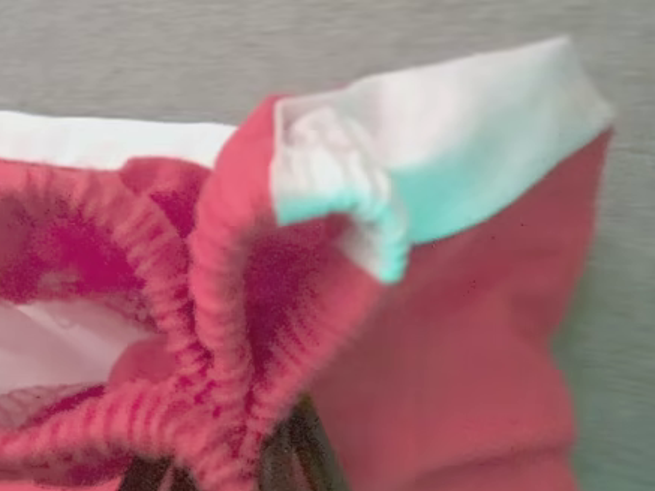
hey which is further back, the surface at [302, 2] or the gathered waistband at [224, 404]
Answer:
The surface at [302, 2].
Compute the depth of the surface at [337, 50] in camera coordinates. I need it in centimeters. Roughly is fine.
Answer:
22 cm.
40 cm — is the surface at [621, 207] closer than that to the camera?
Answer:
Yes.
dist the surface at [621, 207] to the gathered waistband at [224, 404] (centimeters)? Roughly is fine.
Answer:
12 cm.
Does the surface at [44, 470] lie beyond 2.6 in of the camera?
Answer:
Yes.
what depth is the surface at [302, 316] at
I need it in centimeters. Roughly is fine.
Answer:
9 cm.
